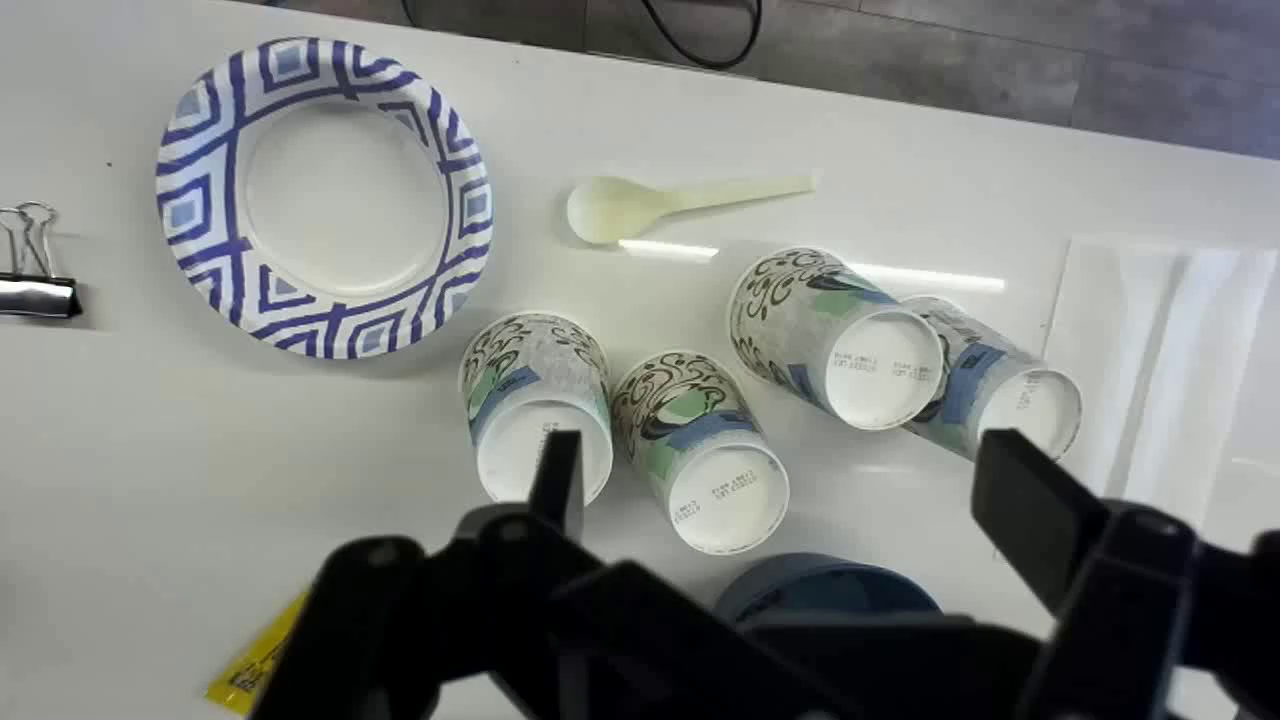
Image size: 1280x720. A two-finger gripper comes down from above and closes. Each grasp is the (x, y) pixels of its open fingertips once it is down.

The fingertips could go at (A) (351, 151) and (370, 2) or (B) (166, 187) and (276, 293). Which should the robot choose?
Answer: A

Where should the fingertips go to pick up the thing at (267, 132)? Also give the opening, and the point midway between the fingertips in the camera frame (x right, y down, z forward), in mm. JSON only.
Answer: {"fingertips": [[263, 28], [311, 133]], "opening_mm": 50, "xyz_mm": [-174, -138, 357]}

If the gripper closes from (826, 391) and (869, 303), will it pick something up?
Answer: No

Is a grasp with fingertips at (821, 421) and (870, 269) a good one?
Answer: Yes

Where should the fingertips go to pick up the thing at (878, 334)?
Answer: [[802, 419], [894, 273]]

